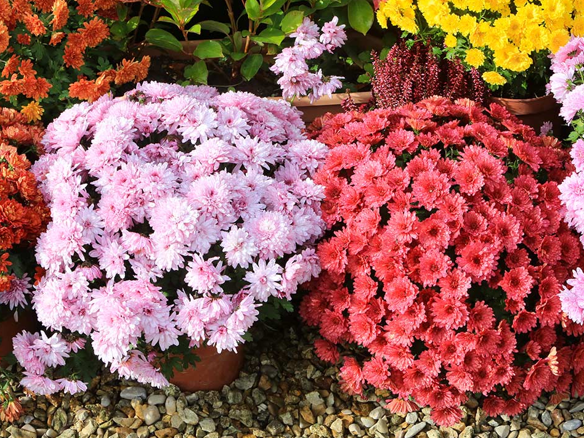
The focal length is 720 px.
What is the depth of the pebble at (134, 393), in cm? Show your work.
Edge pixels: (120, 393), (146, 393)
Real size ≈ 9.6 cm
Apparent size = 146 - 120 = 26 px
Depth = focal length * real size / apparent size = 720 * 9.6 / 26 = 265.8 cm
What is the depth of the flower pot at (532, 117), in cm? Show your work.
Edge pixels: (494, 101), (554, 97)
Real size ≈ 26.4 cm
Apparent size = sqrt((554 - 494)^2 + (101 - 97)^2) = 60 px
Depth = focal length * real size / apparent size = 720 * 26.4 / 60 = 316.8 cm
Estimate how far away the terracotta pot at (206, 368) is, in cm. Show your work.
Edge pixels: (174, 372), (239, 372)
Real size ≈ 23.0 cm
Apparent size = 239 - 174 = 65 px
Depth = focal length * real size / apparent size = 720 * 23.0 / 65 = 254.8 cm
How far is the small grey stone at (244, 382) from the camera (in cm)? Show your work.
Edge pixels: (233, 383), (255, 383)
Real size ≈ 8.3 cm
Apparent size = 255 - 233 = 22 px
Depth = focal length * real size / apparent size = 720 * 8.3 / 22 = 271.6 cm
